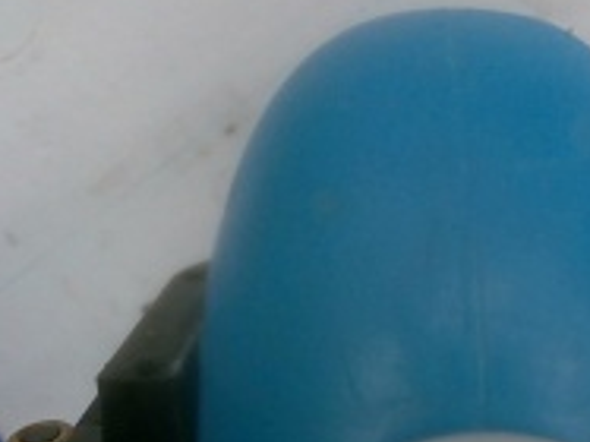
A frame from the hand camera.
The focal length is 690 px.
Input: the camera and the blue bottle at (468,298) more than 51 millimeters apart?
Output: yes
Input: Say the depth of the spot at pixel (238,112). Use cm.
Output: Estimated at 25.1 centimeters.
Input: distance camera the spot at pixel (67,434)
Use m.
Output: Depth: 0.073 meters.
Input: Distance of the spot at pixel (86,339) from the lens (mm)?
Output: The camera is 271 millimeters from the spot at pixel (86,339).
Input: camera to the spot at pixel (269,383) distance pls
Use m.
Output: Approximately 0.070 meters.
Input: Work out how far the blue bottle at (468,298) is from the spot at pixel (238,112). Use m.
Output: Around 0.194 meters.
